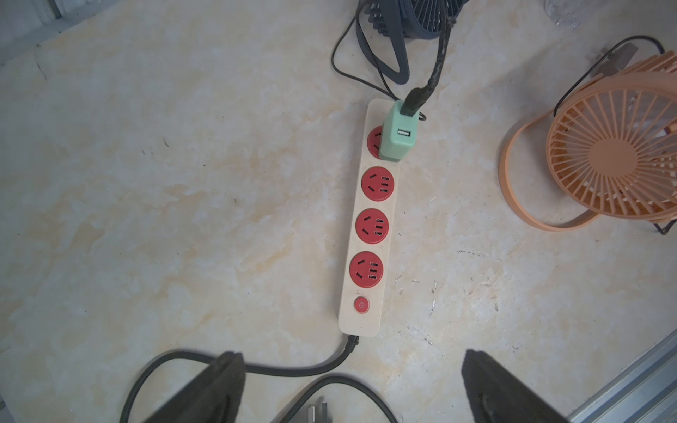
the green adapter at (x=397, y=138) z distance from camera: 21.7 centimeters
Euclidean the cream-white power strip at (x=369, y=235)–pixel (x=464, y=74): 23.5 centimeters
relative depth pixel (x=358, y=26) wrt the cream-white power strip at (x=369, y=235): 4.1 centimeters
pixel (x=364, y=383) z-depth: 27.4 centimeters
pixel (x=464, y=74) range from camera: 30.5 centimeters
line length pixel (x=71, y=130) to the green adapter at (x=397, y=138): 38.2 centimeters
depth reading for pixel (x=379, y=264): 25.5 centimeters
